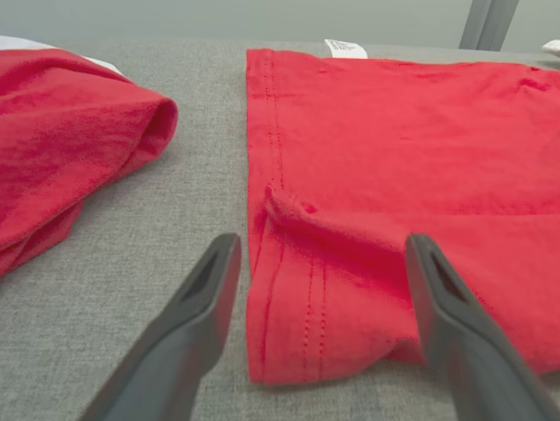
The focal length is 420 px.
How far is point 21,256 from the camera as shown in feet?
0.545

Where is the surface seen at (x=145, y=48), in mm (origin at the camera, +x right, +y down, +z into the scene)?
(-107, -129, 339)

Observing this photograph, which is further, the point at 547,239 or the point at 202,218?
the point at 202,218

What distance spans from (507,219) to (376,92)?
0.136 metres

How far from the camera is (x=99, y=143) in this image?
178mm

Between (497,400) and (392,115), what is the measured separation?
0.208 meters

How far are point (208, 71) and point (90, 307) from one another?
0.197m

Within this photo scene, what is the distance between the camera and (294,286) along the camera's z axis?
0.143 m

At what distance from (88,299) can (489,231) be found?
0.510 feet

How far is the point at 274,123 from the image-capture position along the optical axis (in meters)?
0.233

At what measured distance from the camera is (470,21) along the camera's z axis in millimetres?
633

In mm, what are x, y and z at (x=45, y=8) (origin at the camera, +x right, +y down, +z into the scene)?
(-335, -288, 611)

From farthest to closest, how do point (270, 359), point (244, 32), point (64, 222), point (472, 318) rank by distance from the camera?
point (244, 32), point (64, 222), point (270, 359), point (472, 318)

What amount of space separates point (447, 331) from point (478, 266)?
77mm

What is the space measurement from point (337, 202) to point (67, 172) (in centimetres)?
11.4

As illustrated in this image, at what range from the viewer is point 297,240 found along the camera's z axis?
0.526 feet

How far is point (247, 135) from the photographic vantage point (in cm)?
22.4

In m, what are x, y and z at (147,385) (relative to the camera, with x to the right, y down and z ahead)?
(-0.022, 0.029, 0.067)

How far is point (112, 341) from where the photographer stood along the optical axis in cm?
14.7

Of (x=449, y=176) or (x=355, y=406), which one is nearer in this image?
(x=355, y=406)

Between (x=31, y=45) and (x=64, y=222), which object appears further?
(x=31, y=45)

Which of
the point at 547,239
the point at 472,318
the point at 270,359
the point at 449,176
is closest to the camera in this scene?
the point at 472,318

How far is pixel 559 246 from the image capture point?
0.492ft
